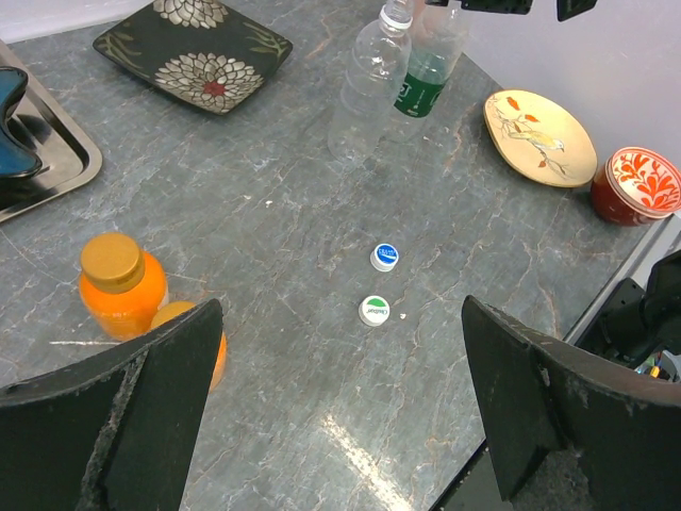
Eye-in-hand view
- The orange juice bottle at (123, 286), left of the hand or right of it?
- left
